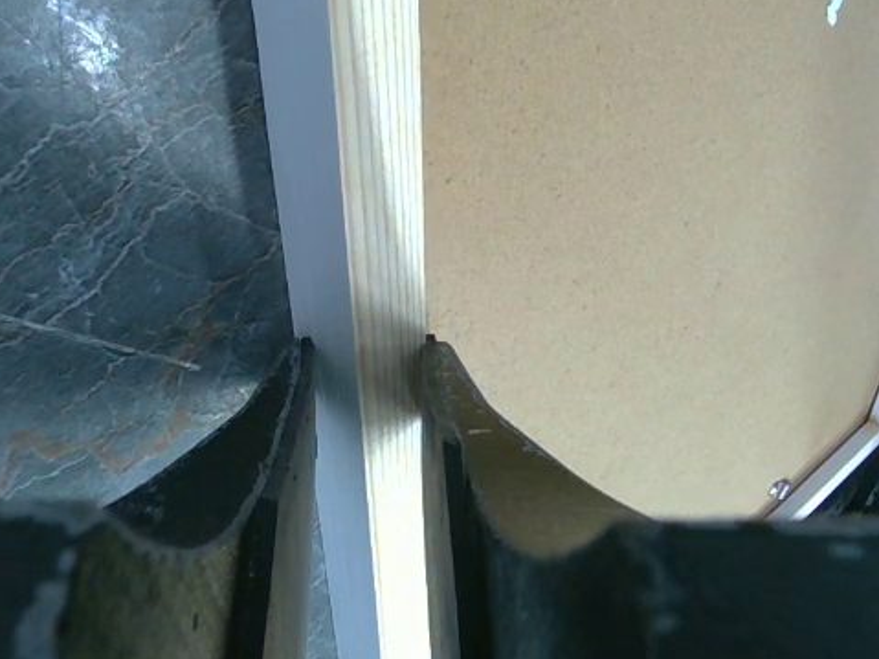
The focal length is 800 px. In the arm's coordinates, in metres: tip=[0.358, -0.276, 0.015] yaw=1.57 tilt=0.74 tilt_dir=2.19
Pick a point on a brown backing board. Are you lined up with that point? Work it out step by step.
Brown backing board: at (690, 144)
Spot straight below the gripper: (349, 339)
Error right in the image ~ 0.104 m
Error up in the image ~ 0.018 m
Image right, in the arm's axes = (cos(yaw), sin(yaw)) = (cos(1.57), sin(1.57)) = (0.001, 1.000)
Image up, in the arm's axes = (-sin(yaw), cos(yaw)) = (-1.000, 0.001)
Move = error right * image right + error up * image up = 0.104 * (0.001, 1.000) + 0.018 * (-1.000, 0.001) = (-0.018, 0.104) m
Goal = tip + move = (0.358, -0.276) + (-0.018, 0.104) = (0.340, -0.172) m
Length of the move = sqrt((-0.018)**2 + 0.104**2) = 0.106 m
Lined up (within 0.02 m)? 0.106 >= 0.02, so no
